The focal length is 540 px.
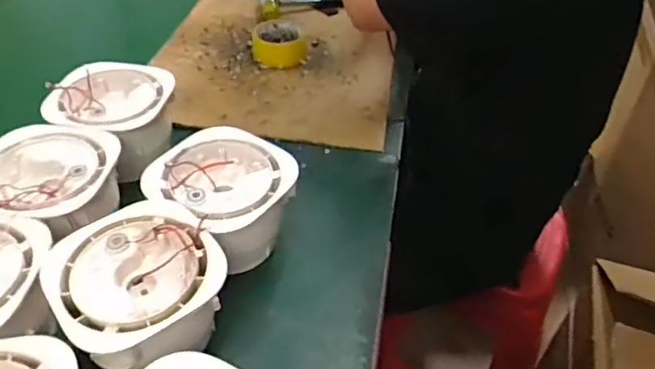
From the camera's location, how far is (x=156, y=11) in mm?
2062

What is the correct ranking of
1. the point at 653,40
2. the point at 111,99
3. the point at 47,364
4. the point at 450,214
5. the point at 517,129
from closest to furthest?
the point at 47,364
the point at 111,99
the point at 517,129
the point at 450,214
the point at 653,40

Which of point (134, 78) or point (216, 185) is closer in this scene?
point (216, 185)

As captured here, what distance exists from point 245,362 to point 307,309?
83mm

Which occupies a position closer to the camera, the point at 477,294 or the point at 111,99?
the point at 111,99

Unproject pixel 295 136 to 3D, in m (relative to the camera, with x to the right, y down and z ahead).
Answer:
(-0.045, -0.067, 0.755)

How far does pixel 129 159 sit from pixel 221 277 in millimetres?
254

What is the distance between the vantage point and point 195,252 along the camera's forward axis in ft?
1.577

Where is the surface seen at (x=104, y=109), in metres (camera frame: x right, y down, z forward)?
(-0.269, -0.090, 0.651)

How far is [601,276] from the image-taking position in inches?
32.61

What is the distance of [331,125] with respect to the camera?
0.761 m

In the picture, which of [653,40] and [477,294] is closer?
[477,294]

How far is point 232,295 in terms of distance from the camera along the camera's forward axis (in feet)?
1.910

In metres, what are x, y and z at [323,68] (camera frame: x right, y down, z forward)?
(-0.006, -0.197, 0.914)

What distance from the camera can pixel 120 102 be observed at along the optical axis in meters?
0.662

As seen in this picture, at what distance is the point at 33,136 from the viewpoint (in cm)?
60.0

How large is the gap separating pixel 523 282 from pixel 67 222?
76.2cm

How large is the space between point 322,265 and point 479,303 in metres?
0.550

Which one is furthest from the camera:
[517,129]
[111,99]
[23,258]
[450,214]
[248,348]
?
[450,214]

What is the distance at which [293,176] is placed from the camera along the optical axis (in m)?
0.564

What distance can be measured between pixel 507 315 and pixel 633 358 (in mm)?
305

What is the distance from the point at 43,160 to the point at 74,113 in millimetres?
79

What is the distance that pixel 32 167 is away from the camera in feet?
1.882
